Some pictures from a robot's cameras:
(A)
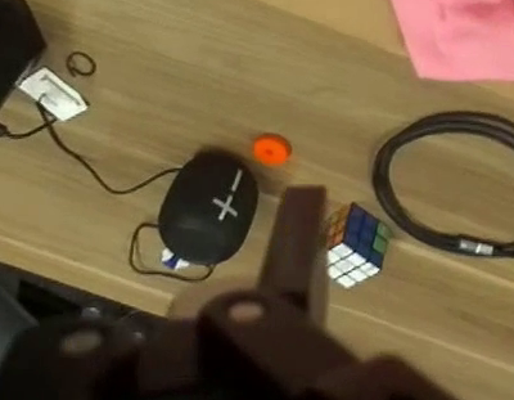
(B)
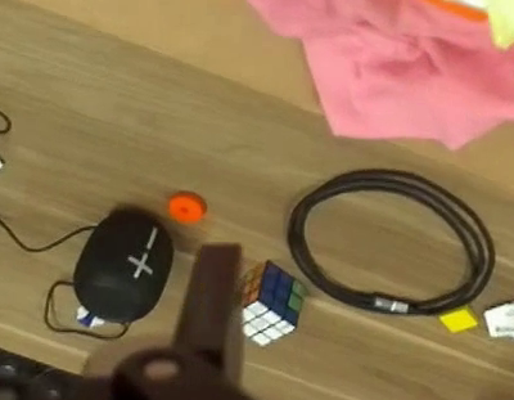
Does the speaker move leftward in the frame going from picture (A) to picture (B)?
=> Yes
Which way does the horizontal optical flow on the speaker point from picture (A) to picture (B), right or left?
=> Left
